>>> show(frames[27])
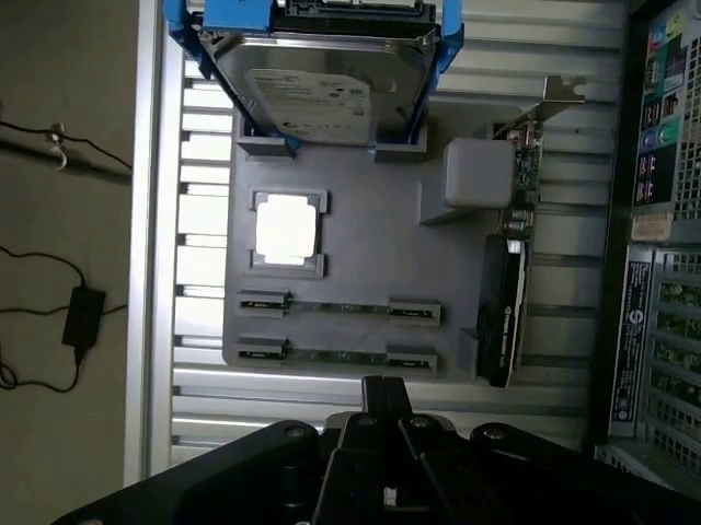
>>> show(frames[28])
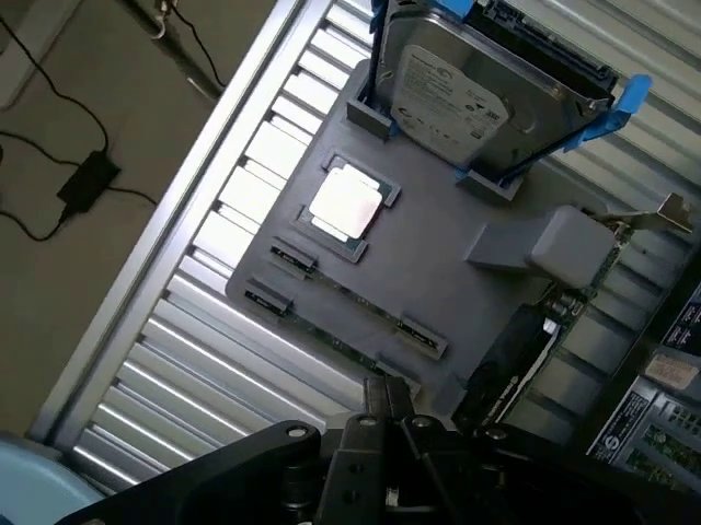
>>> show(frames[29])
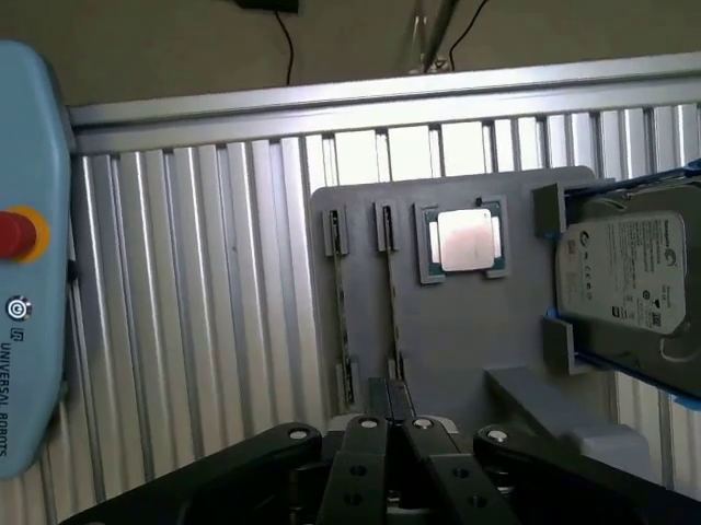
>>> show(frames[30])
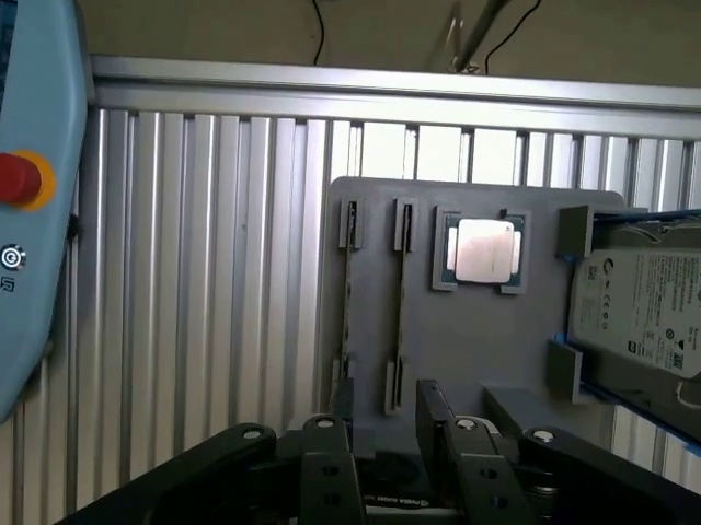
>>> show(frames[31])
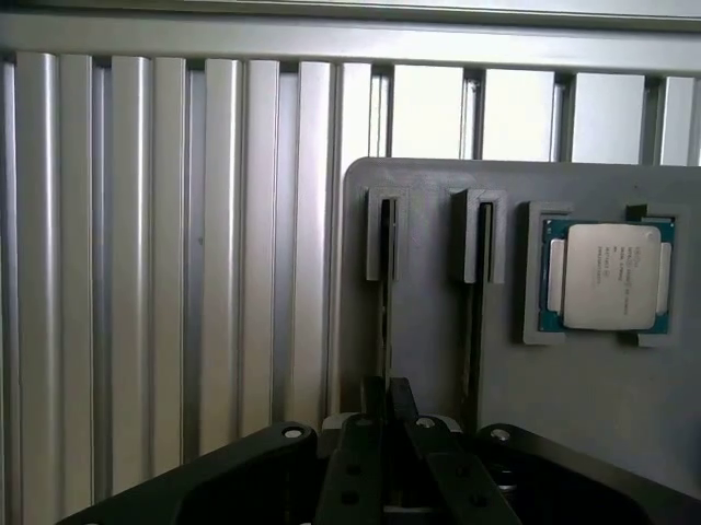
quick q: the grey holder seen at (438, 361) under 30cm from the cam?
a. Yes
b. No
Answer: a. Yes
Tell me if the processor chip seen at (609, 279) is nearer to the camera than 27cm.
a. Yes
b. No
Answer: a. Yes
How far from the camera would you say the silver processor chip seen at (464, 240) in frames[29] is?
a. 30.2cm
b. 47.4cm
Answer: a. 30.2cm
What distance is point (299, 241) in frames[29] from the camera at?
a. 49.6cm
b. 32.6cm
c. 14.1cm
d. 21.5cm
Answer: b. 32.6cm
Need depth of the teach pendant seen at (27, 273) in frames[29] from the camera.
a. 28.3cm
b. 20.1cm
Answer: a. 28.3cm
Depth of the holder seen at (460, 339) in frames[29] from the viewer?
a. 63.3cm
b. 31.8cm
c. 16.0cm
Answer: b. 31.8cm
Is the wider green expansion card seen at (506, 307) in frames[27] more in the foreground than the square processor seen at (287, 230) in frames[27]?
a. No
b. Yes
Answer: b. Yes
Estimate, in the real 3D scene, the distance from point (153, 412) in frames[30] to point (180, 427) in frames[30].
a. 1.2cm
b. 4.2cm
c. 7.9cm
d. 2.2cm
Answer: d. 2.2cm
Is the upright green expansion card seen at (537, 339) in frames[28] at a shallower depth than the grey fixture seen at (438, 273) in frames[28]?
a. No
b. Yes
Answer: b. Yes
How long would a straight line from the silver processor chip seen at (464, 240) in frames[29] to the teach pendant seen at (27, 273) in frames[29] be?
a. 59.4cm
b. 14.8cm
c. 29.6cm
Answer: c. 29.6cm
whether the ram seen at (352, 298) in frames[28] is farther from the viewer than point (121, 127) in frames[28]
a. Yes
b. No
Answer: b. No
